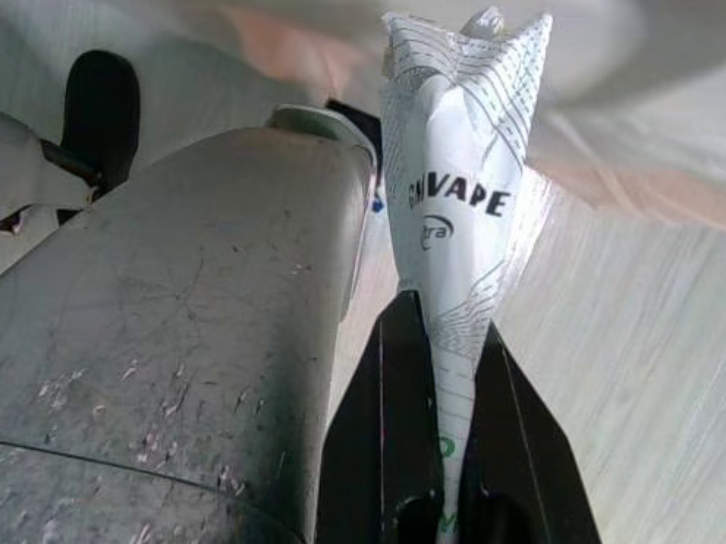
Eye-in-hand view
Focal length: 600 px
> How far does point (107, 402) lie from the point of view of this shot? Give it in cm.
9.5 centimetres
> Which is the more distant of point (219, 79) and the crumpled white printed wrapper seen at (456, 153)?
point (219, 79)
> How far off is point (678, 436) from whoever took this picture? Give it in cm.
69.8 centimetres
